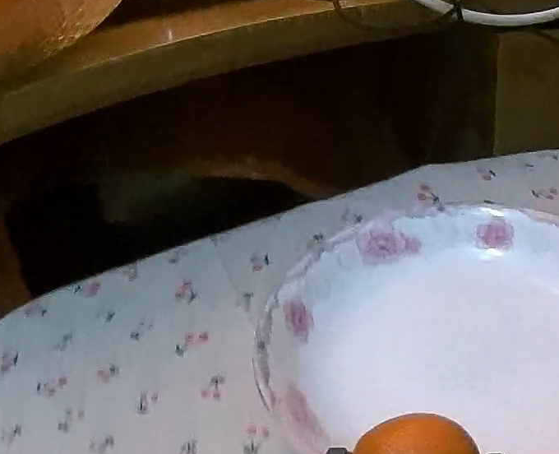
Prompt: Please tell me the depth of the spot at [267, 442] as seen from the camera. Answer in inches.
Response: 9.7 inches

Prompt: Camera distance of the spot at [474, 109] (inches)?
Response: 16.8 inches

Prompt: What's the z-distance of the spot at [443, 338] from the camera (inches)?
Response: 10.6 inches

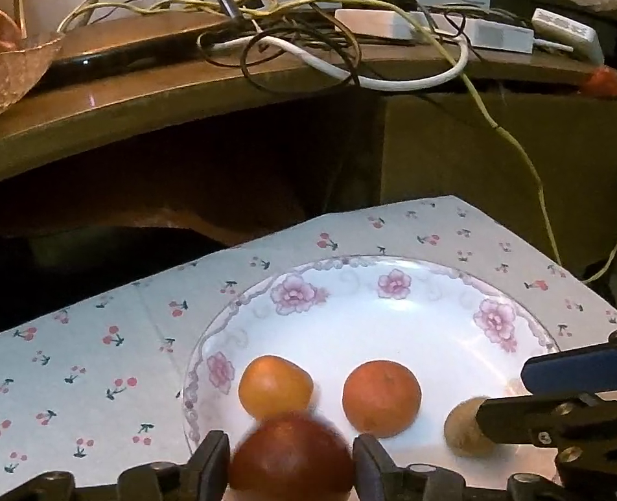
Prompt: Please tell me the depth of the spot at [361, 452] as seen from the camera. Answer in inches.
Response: 4.9 inches

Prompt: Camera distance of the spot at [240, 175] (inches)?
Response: 16.9 inches

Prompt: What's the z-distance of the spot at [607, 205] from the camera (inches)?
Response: 21.7 inches

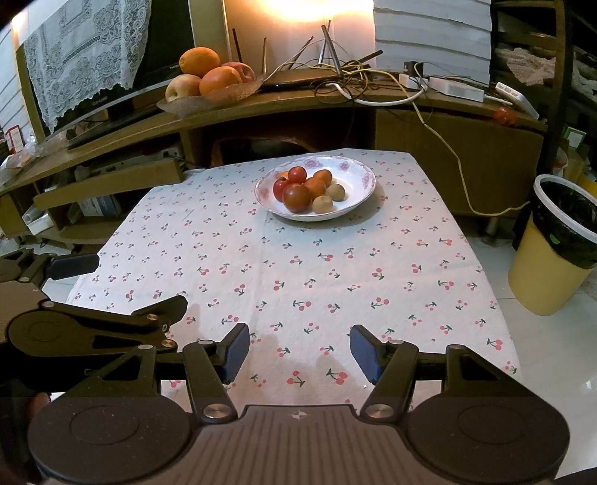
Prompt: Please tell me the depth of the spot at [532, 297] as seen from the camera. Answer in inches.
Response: 19.8 inches

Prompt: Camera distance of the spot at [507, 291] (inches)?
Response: 22.6 inches

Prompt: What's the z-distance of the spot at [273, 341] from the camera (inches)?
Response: 10.3 inches

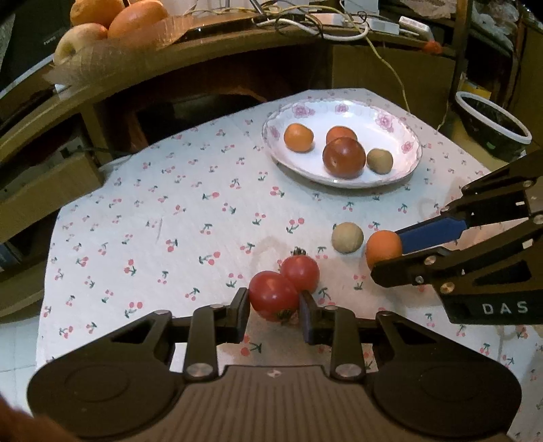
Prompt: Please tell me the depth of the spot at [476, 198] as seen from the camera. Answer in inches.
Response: 4.6 inches

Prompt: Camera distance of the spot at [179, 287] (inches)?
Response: 7.6 inches

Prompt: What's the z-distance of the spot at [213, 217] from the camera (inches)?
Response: 9.3 inches

